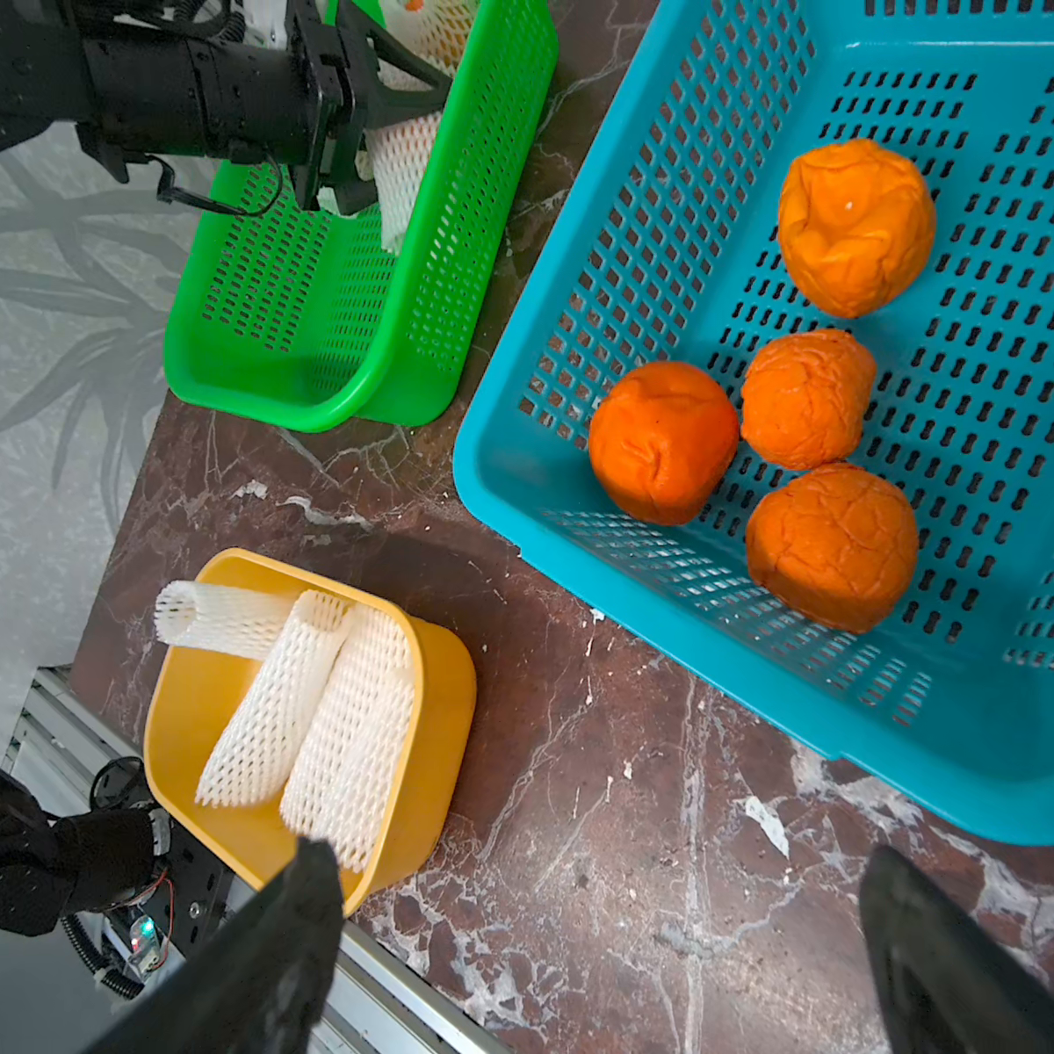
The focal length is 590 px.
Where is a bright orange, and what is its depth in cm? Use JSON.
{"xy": [833, 532], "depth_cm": 23.0}
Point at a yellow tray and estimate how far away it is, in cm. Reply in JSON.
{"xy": [199, 686], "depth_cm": 43.7}
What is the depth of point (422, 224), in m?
0.34
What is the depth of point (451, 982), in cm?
33.6
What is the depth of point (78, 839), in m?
0.42
